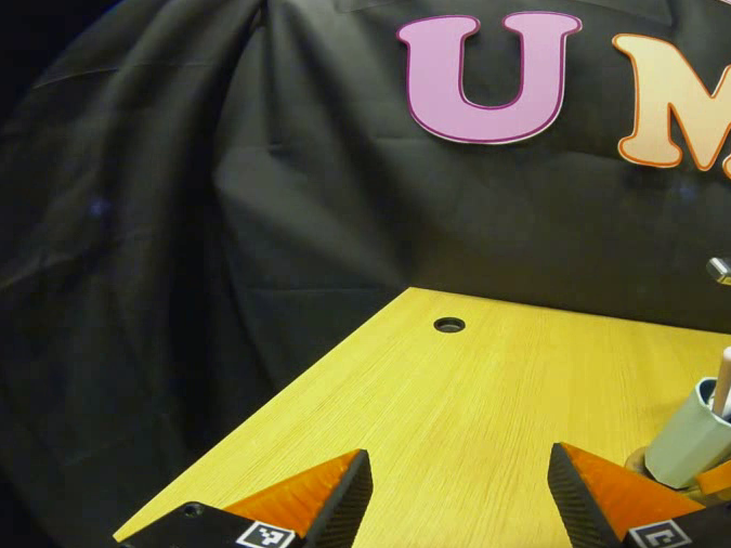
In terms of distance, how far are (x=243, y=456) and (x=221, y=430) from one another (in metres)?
0.51

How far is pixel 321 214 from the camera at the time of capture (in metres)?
0.68

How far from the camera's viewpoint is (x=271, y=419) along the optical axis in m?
0.38

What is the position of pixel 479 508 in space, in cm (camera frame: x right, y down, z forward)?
(8.6, 23.9, 23.2)

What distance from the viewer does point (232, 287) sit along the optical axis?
0.73 meters

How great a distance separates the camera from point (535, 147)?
48.7cm

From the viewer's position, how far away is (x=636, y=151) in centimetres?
40.5

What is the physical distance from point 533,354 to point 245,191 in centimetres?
63.8

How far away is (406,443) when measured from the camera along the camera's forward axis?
32.9 centimetres

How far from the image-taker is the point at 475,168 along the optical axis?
54.8 cm

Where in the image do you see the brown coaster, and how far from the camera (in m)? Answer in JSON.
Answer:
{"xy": [635, 459], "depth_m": 0.231}

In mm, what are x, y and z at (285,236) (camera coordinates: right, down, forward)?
(-165, -86, 690)

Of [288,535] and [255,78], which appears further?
[255,78]

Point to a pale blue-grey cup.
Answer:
(690,441)

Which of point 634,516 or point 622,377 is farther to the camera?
point 622,377

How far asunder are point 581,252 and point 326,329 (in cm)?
54.6

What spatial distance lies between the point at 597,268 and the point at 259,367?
2.517 ft

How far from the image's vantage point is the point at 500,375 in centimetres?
42.7

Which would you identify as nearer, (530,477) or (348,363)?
(530,477)
